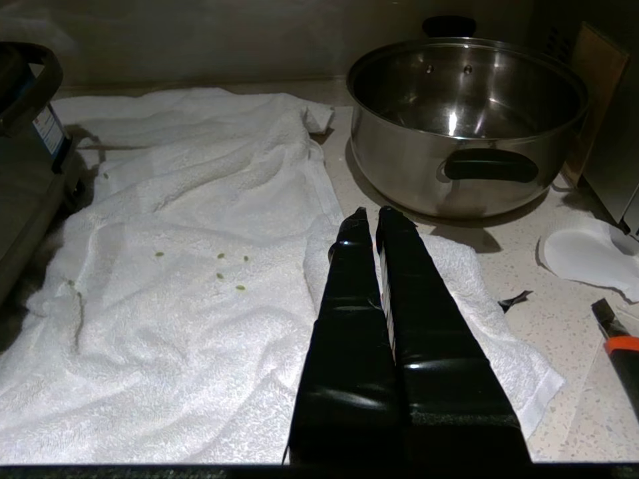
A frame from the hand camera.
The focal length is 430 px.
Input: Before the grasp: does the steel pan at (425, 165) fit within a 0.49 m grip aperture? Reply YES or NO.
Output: YES.
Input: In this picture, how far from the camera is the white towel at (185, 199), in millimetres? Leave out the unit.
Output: 460
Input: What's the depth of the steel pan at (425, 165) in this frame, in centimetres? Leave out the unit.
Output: 39.2
